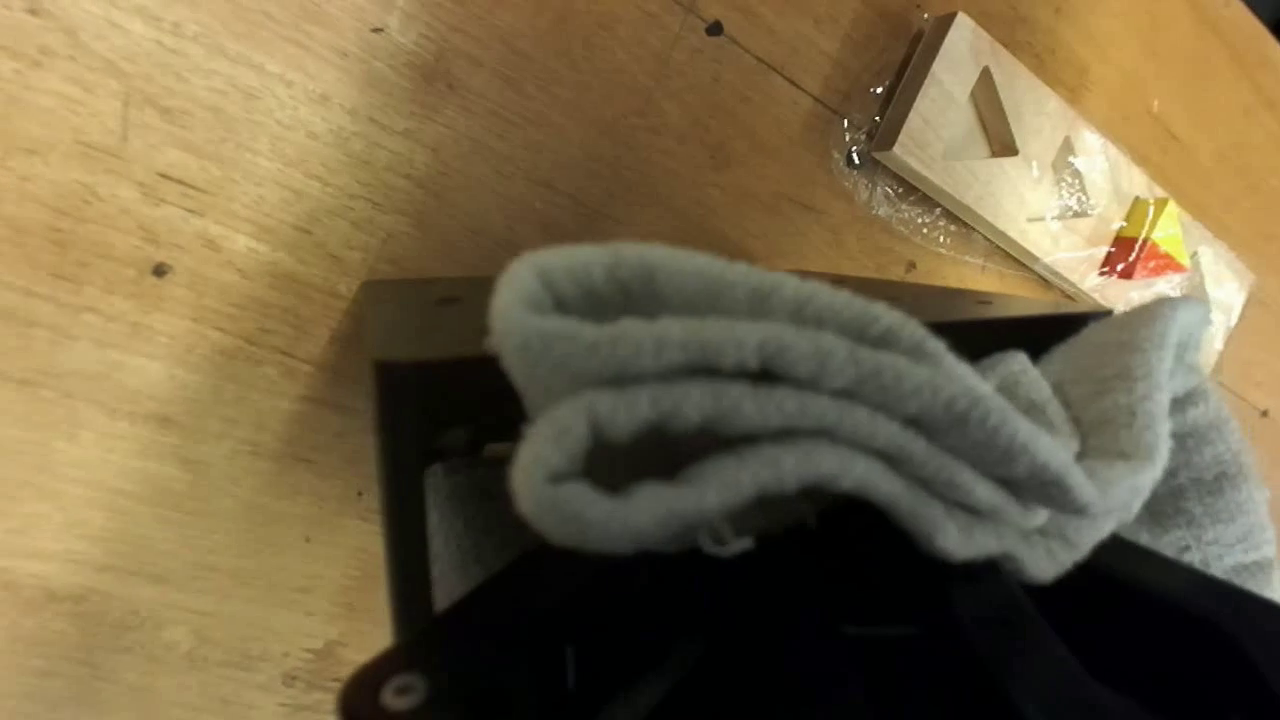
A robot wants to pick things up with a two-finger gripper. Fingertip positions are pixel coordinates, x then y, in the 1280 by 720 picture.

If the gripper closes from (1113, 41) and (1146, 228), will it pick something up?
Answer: No

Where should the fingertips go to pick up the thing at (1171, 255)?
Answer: [[1123, 303], [1153, 169]]

